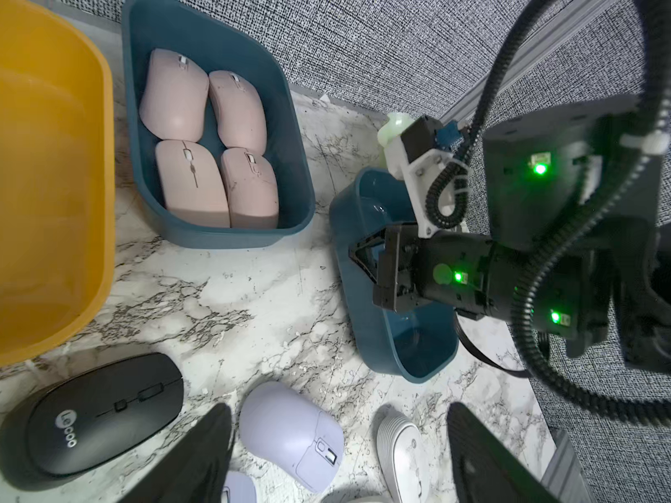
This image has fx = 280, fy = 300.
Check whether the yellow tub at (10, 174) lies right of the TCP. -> no
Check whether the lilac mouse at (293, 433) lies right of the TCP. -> no
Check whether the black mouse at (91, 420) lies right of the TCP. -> no
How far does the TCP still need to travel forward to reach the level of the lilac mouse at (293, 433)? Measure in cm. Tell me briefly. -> Around 8.6 cm to go.
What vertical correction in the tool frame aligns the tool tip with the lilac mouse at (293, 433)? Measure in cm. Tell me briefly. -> Looks like 14.4 cm down.
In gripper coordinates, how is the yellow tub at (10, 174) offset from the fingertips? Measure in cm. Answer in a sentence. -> In gripper coordinates, the offset from the fingertips to the yellow tub at (10, 174) is 24.1 cm left, 4.5 cm up and 15.0 cm forward.
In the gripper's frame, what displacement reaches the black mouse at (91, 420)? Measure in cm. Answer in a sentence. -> Shift 15.0 cm left, 7.5 cm down and 5.0 cm forward.
